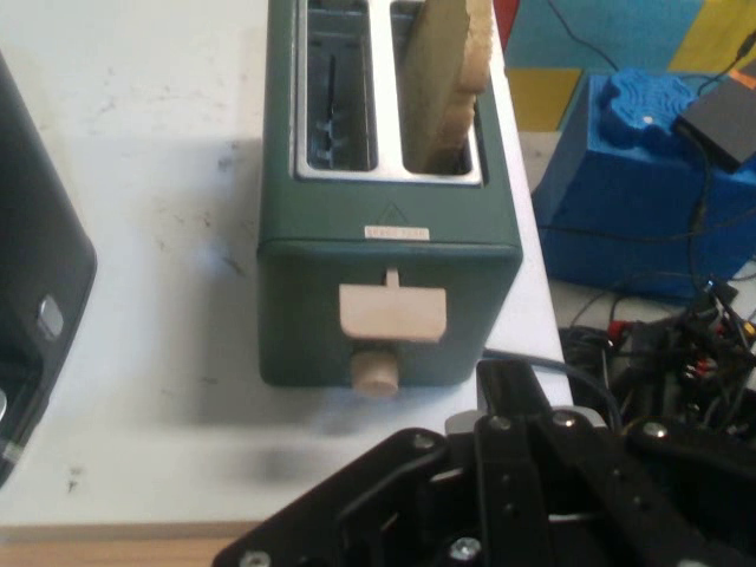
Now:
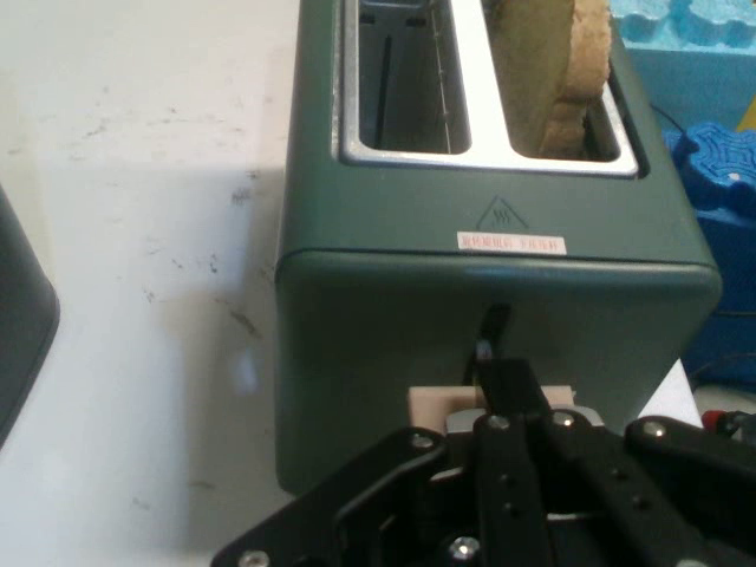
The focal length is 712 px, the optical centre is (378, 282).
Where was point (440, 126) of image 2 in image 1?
[365, 138]
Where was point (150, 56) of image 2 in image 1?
[144, 38]
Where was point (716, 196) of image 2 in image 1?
[631, 138]
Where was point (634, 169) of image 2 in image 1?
[479, 180]
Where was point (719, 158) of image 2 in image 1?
[637, 103]
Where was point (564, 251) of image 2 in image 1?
[428, 237]
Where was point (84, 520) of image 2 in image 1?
[129, 402]
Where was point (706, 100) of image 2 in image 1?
[642, 39]
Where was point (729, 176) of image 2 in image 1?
[643, 119]
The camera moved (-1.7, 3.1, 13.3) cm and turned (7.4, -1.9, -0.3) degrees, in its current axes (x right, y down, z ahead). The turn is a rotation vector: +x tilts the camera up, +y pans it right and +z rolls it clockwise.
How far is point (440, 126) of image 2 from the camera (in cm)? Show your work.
Same point in image 1: (365, 138)
Lens distortion: small
With the camera's turn undone = (365, 138) rotated by (-7.4, 1.9, 0.3) degrees = (389, 232)
Shift in y = 232 - 126 = 106 px
Pixels from centre = 232 - 282 = -50 px
Depth = (focal length * move down - pixels from centre * move ahead) / shift = (712 * 3.1 - (-50) * 13.3) / 106 = (2207.2 - (-665)) / 106 = 2872.2 / 106 = 27.1 cm
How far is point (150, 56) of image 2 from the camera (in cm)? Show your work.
Same point in image 1: (144, 38)
Lens distortion: small
With the camera's turn undone = (144, 38) rotated by (-7.4, 1.9, 0.3) degrees = (178, 138)
Shift in y = 138 - 56 = 82 px
Pixels from centre = 138 - 282 = -144 px
Depth = (focal length * move down - pixels from centre * move ahead) / shift = (712 * 3.1 - (-144) * 13.3) / 82 = (2207.2 - (-1915.2)) / 82 = 4122.4 / 82 = 50.3 cm
